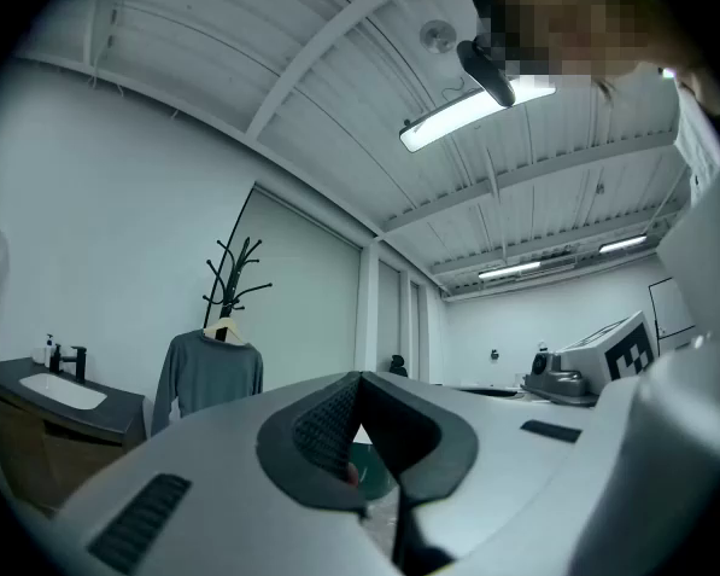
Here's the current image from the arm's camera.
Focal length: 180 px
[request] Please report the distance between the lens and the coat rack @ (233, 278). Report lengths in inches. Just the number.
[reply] 33.2
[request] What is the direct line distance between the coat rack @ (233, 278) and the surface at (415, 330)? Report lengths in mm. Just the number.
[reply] 3158
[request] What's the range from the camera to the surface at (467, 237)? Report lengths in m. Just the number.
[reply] 2.614
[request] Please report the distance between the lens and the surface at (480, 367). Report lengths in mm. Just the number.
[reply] 3641
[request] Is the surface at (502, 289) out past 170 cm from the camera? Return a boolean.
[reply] true
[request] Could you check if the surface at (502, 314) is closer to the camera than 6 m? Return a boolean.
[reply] true
